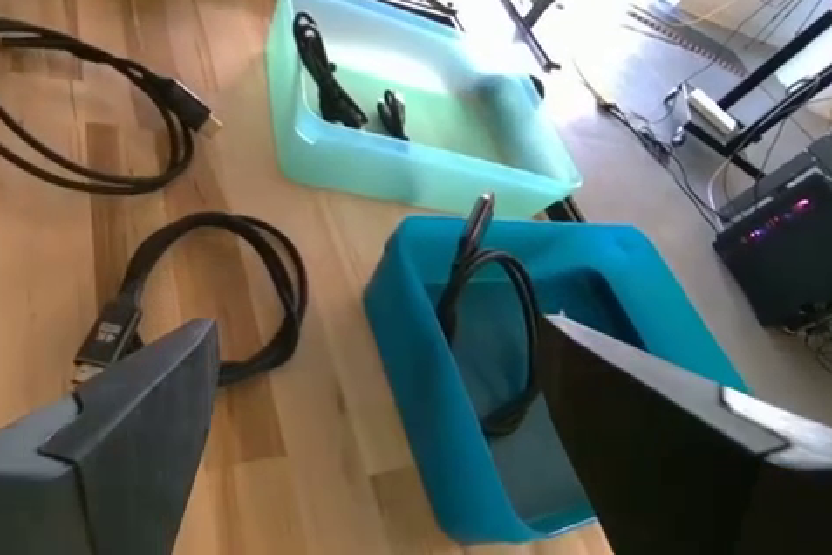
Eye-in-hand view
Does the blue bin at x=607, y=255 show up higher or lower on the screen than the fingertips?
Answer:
Higher.
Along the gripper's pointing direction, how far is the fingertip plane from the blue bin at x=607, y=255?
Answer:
13.6 inches.
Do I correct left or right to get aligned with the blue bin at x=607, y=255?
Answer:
Right.
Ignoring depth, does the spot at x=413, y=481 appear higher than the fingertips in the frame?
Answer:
No.
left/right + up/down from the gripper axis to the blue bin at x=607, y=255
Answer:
Right: 8.6 inches, then down: 4.8 inches.
